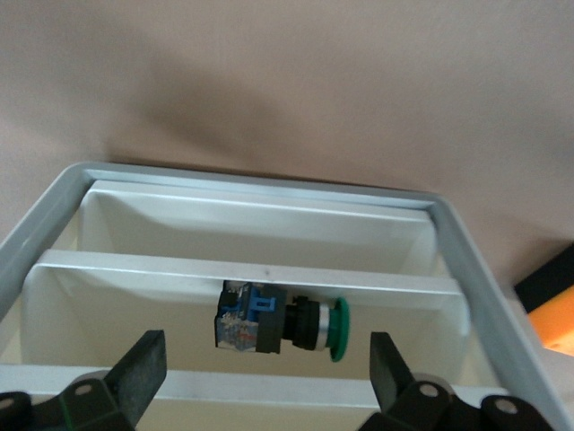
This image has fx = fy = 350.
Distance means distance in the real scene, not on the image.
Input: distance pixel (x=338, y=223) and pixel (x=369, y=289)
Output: approx. 3 in
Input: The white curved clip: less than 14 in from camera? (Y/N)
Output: white curved clip not visible
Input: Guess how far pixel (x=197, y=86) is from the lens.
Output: approx. 9 in
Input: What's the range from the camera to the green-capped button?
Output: approx. 8 in
